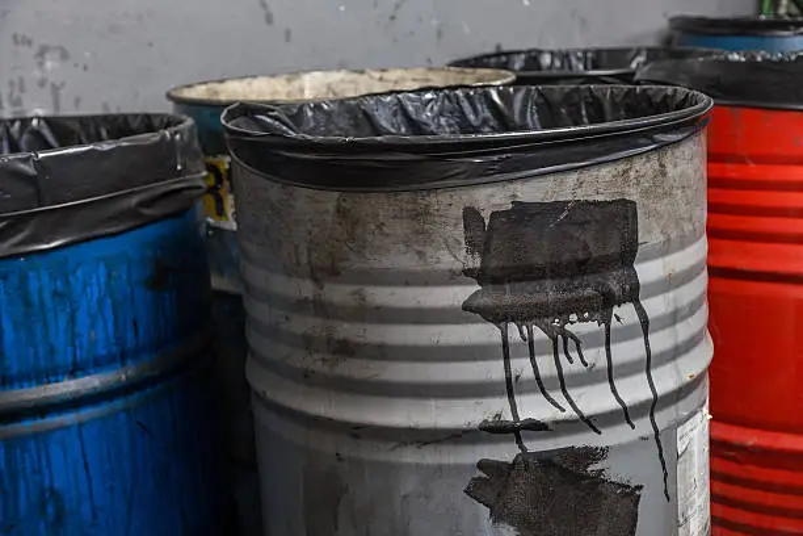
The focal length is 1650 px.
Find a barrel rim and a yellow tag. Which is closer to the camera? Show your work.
Barrel rim: at (480, 141), depth ≈ 193.2 cm
Yellow tag: at (219, 193), depth ≈ 269.5 cm
Compare the depths: 193.2 < 269.5
Answer: barrel rim
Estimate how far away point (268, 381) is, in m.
2.144
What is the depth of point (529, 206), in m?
1.957
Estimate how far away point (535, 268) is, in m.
1.969
